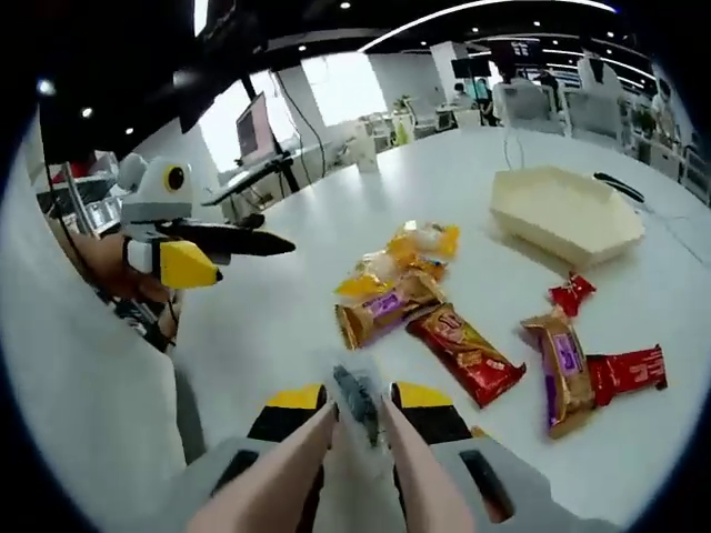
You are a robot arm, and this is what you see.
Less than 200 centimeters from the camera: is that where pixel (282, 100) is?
No.
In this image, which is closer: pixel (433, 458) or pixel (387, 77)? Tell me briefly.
Should be pixel (433, 458).
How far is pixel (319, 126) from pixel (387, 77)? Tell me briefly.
The distance is about 207.0 centimeters.
